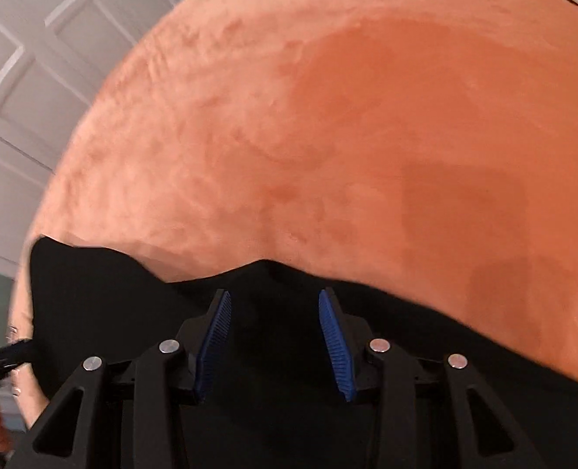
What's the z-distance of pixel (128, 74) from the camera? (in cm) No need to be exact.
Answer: 38cm
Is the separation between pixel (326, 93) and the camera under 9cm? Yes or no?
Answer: no
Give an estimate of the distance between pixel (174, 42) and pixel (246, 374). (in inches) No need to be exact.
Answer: 20in
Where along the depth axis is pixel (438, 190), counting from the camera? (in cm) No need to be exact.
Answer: 15cm
